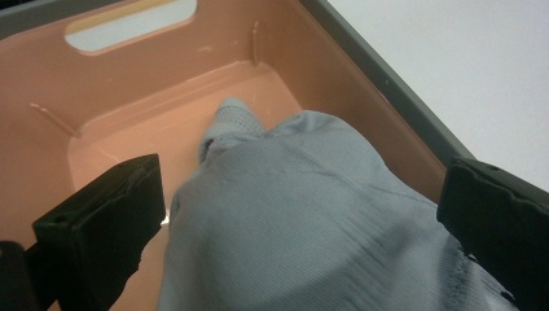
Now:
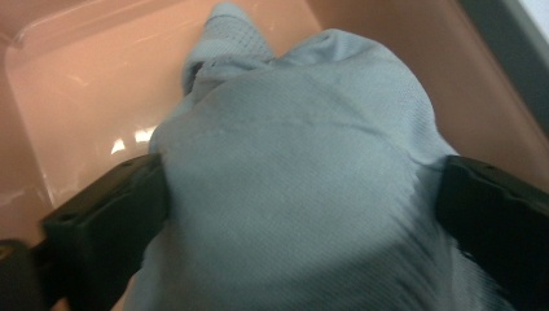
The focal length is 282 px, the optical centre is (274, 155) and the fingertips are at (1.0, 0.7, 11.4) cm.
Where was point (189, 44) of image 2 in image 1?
[203, 128]
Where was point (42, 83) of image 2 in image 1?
[91, 162]
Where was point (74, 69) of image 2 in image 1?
[114, 151]
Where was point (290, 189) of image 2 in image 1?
[269, 214]
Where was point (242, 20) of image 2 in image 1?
[242, 108]
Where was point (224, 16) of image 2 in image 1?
[229, 106]
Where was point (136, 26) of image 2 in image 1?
[163, 117]
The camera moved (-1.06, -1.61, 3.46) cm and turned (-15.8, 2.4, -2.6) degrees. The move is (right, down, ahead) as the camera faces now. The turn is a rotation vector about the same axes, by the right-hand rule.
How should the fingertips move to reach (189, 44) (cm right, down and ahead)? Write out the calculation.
In image 1: (203, 128)
Lens distortion: small
Corrected for the turn = (203, 128) rotated by (15.8, -2.4, 2.6) degrees = (188, 41)
Shift in y = 41 - 44 = -3 px, too small to triangulate
Depth: about 16.4 cm
Right of the camera = (x - centre x) * depth / focal length = (189 - 274) * 16.4 / 282 = -4.9 cm
Down from the camera = (y - centre y) * depth / focal length = (44 - 155) * 16.4 / 282 = -6.5 cm
From the fingertips = (right, down, depth) - fingertips = (-4.9, -6.5, 16.4) - (1.0, 0.7, 11.4) = (-5.9, -7.2, 5.0) cm
Between the fingers? no
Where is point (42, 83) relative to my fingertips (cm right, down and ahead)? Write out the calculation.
In image 1: (91, 162)
Lens distortion: small
Corrected for the turn = (91, 162) rotated by (15.8, -2.4, 2.6) degrees = (68, 72)
Shift in x = 68 - 42 = 26 px
Pixels from centre = 68 - 274 = -206 px
Depth = (focal length * move right - pixels from centre * move ahead) / shift = (282 * (-1.06) - (-206) * 3.46) / 26 = (-298.92 - (-712.76)) / 26 = 413.84 / 26 = 15.9 cm
Right of the camera: about -13.3 cm
Down from the camera: about -4.1 cm
From the fingertips = (right, down, depth) - fingertips = (-13.3, -4.1, 15.9) - (1.0, 0.7, 11.4) = (-14.3, -4.8, 4.5) cm
Between the fingers? no
